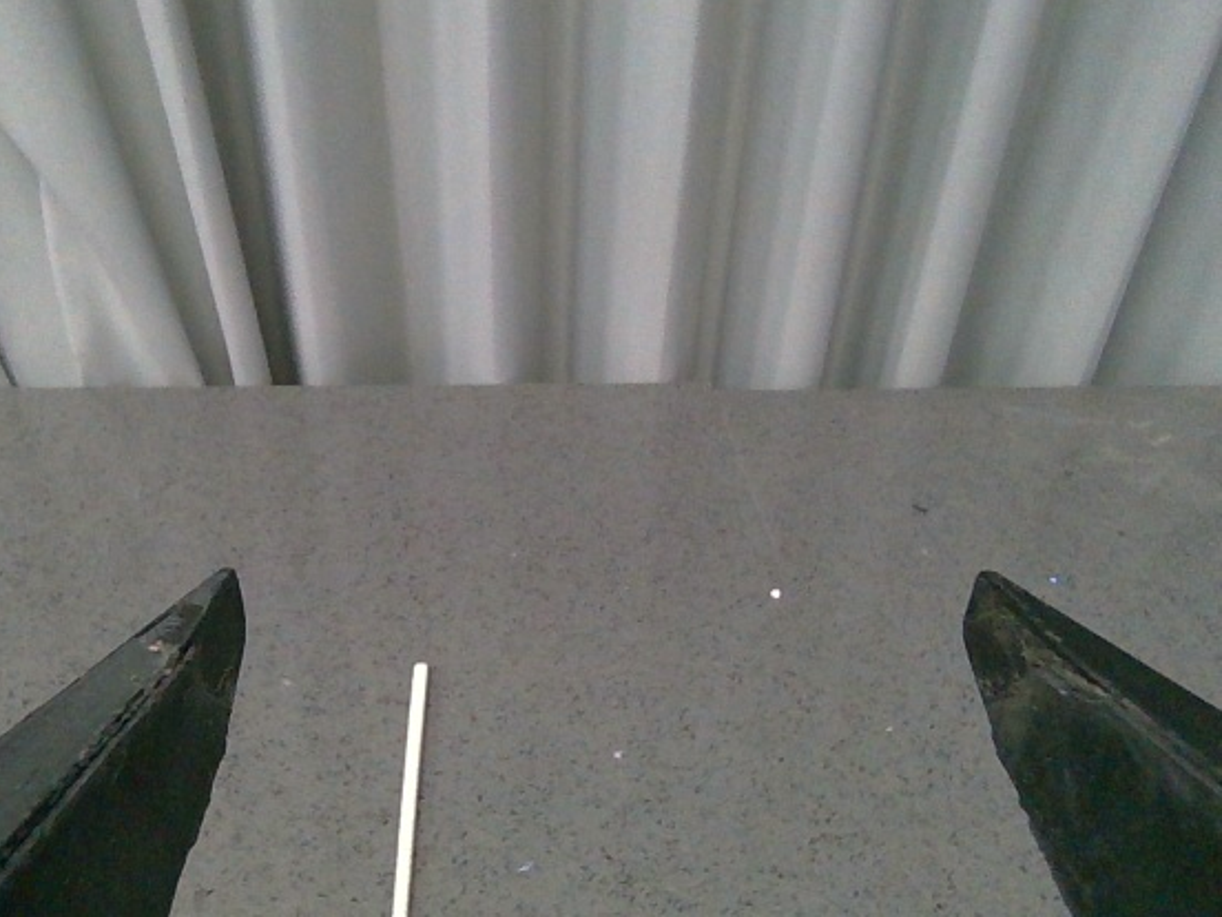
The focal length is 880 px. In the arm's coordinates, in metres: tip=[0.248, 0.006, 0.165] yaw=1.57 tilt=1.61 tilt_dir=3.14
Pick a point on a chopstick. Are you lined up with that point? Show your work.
Chopstick: at (408, 796)
Where the gripper would land if it went straight down: below the picture
Gap right in the picture: about -0.062 m
Gap up in the picture: about 0.180 m
Picture right, in the arm's axes = (cos(yaw), sin(yaw)) = (cos(1.57), sin(1.57)) = (0.001, 1.000)
Picture up, in the arm's axes = (-sin(yaw), cos(yaw)) = (-1.000, 0.001)
Move = gap right * picture right + gap up * picture up = -0.062 * (0.001, 1.000) + 0.180 * (-1.000, 0.001) = (-0.180, -0.062) m
Goal = tip + move = (0.248, 0.006) + (-0.180, -0.062) = (0.068, -0.056) m
Distance to move = sqrt((-0.180)^2 + (-0.062)^2) = 0.190 m
Lined up (within 0.02 m)? 0.190 >= 0.02, so no
